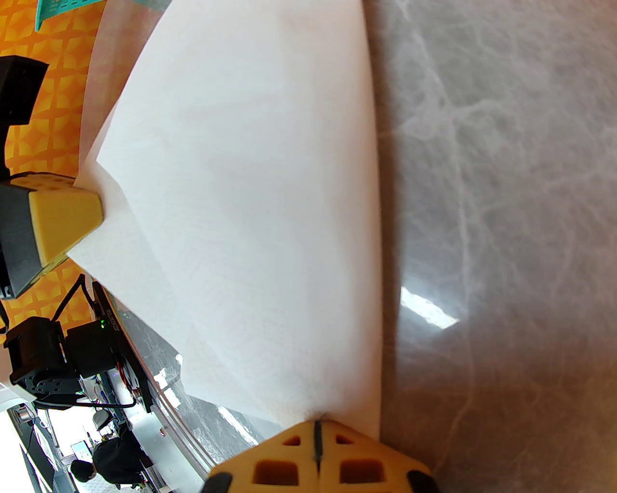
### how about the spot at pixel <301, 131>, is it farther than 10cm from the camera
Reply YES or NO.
NO

